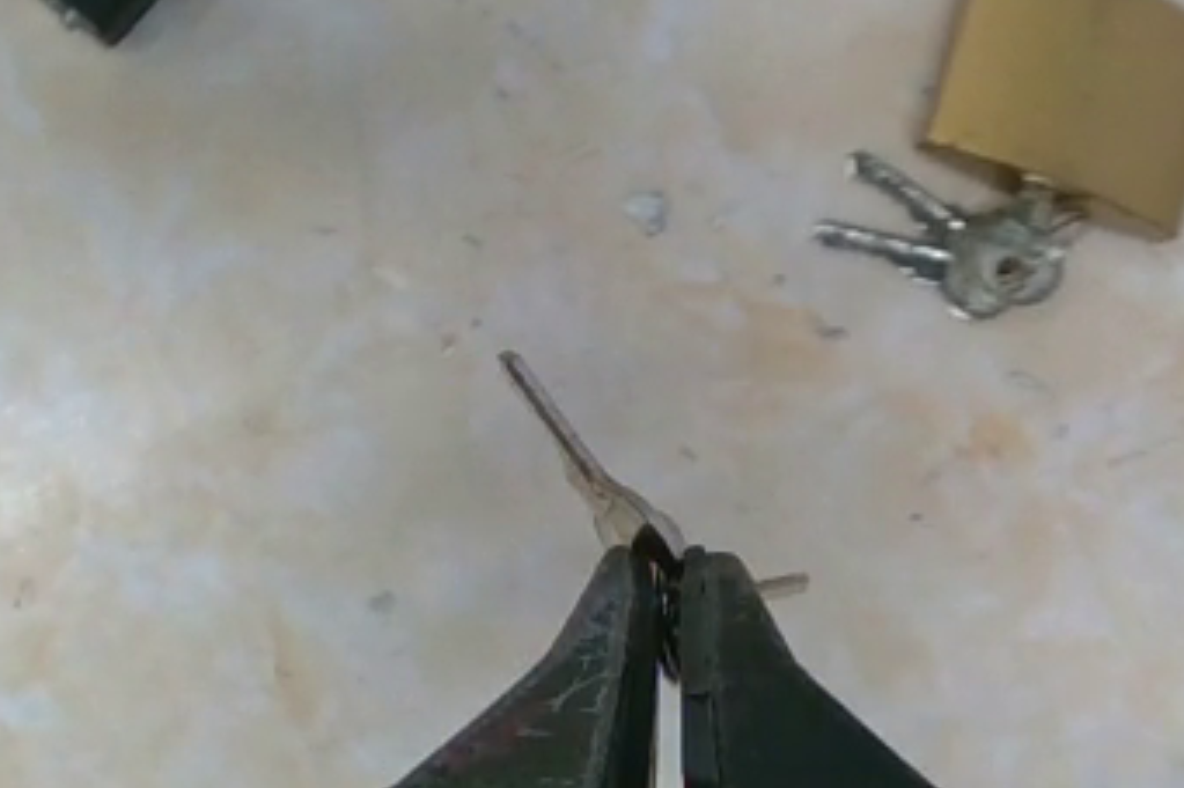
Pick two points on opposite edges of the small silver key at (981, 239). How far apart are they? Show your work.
Physical size ~ 4.5 cm
Endpoints: (857, 180), (1060, 277)
Size in pixels = sqrt((1060 - 857)**2 + (277 - 180)**2) = 225 px
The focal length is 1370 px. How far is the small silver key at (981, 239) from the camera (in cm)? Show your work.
Depth = focal length * physical size / size in pixels = 1370 * 4.5 / 225 = 27.4 cm
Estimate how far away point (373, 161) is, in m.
0.255
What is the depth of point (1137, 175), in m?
0.269
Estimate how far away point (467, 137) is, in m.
0.259
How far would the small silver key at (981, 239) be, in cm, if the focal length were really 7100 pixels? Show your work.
Depth = focal length * physical size / size in pixels = 7100 * 4.5 / 225 = 142.0 cm
